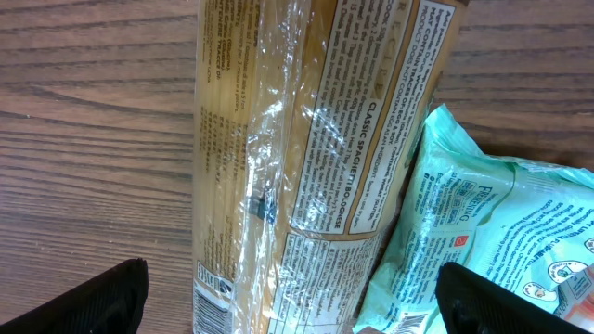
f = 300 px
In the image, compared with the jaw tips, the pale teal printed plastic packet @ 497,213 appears higher.
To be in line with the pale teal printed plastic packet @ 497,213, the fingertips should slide 73 mm right.
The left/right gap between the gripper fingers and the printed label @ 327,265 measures 12 mm right.
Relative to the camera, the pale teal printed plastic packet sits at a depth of 108 mm.
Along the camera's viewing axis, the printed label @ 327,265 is 112 mm out.
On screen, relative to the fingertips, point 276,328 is lower.
